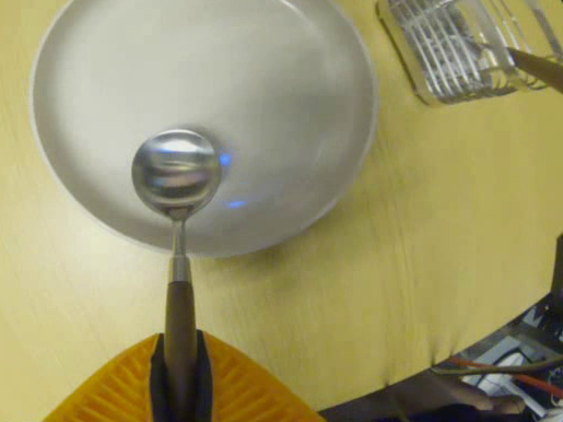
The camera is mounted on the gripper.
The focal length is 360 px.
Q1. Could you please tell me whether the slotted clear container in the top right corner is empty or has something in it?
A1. It has something in it.

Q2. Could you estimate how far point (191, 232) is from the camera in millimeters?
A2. About 200mm.

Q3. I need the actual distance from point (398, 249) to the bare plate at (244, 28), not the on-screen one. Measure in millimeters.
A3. About 196mm.

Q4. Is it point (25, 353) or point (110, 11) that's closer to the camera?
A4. Point (110, 11).

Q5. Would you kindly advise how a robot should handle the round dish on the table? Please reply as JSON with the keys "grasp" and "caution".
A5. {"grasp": "Pinch the rim from the side and lift slowly while keeping it level.", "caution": "Avoid squeezing hard or knocking it, as it may be breakable."}

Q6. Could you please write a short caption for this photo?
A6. A robot's-eye view of a tabletop, looking down past orange gripper parts.

